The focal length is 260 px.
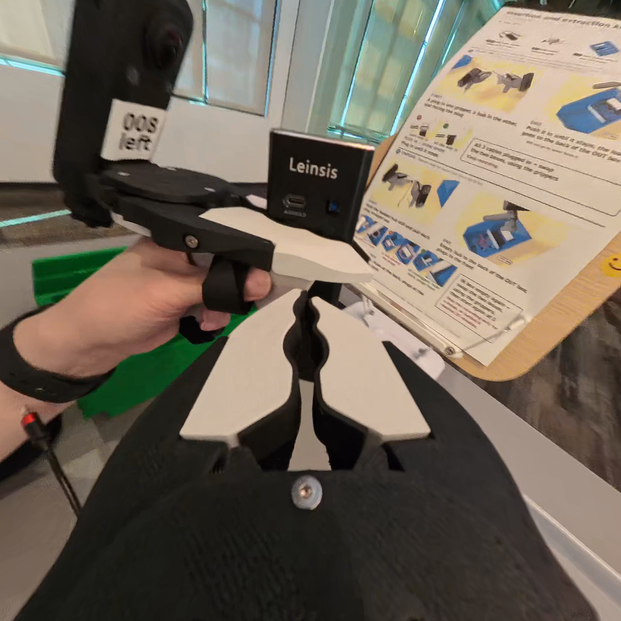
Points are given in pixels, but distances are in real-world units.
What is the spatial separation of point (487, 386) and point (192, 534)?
1951 mm

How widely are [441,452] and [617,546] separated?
21.79 inches

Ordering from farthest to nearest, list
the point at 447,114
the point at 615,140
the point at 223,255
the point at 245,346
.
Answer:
the point at 447,114
the point at 615,140
the point at 223,255
the point at 245,346

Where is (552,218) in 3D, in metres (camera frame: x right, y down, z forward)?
(0.271, -0.103, 0.292)

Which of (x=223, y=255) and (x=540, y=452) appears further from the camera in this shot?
(x=540, y=452)

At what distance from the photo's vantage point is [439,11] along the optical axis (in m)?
3.892

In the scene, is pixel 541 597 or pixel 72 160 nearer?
pixel 541 597

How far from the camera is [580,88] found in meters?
0.293

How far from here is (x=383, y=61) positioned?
3.705m

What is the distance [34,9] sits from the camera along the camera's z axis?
1.589 meters

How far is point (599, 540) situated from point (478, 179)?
0.504 metres

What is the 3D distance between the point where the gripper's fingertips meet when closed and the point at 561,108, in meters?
0.393

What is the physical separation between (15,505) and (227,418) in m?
0.332

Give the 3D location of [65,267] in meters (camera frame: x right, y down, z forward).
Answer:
(-0.330, -0.058, 0.350)

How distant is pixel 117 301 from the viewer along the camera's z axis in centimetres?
14.1

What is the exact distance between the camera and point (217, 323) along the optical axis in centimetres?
19.2

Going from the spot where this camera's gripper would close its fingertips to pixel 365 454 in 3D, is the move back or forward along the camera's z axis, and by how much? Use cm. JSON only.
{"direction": "back", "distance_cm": 8.5}

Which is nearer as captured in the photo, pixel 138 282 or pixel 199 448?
pixel 199 448

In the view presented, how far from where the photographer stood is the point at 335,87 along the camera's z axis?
114.74 inches

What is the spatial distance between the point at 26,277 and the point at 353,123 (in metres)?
4.653

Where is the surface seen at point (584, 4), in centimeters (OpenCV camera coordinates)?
(401.4, -447.8, 381.1)

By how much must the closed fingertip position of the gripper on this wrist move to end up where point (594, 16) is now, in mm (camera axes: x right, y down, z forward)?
(352, -356, 176)

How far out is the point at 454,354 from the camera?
338 millimetres

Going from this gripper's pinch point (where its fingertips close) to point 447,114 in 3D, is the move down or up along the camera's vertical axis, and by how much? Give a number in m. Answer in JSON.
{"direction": "up", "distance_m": 0.255}

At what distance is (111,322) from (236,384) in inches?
4.35

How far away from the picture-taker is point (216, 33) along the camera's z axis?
2260 millimetres

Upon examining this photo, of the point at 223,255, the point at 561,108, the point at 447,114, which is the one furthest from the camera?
the point at 447,114
